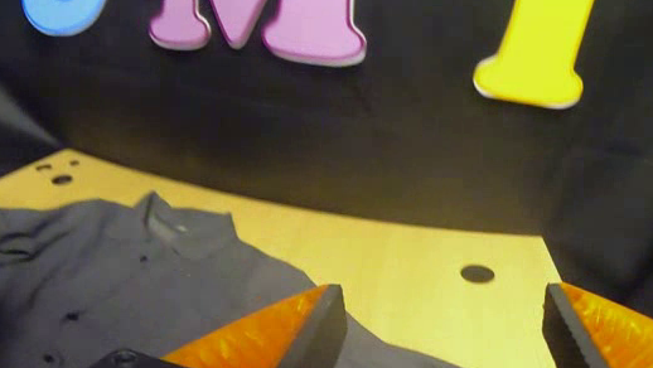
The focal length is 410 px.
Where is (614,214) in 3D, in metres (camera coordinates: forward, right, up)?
(0.561, 0.476, -0.080)

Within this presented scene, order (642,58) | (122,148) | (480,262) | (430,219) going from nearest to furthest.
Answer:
(642,58) < (480,262) < (430,219) < (122,148)

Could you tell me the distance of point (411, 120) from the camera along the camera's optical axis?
57.8 centimetres

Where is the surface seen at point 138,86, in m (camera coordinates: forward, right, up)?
(0.673, -0.358, 0.179)

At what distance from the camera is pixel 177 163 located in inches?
30.39

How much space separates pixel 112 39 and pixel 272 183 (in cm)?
42.2

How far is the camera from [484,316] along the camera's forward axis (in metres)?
0.476

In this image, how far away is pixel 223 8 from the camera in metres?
0.532

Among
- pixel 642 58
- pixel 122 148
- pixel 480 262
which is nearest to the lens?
pixel 642 58

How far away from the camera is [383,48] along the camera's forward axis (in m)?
0.517

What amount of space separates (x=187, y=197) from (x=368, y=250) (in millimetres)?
377

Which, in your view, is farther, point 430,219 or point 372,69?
point 430,219

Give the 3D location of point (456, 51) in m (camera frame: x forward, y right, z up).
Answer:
(0.493, 0.170, 0.201)

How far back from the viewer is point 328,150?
2.140 ft

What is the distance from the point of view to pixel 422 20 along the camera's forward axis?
479 millimetres

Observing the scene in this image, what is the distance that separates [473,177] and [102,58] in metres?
0.717

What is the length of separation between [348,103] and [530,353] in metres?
0.457

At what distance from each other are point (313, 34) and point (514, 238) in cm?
50.8

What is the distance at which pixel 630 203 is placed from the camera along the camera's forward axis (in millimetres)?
536

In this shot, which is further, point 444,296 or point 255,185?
point 255,185

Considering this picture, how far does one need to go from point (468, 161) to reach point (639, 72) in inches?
12.29

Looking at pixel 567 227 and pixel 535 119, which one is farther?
pixel 567 227

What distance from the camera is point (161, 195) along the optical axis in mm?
765
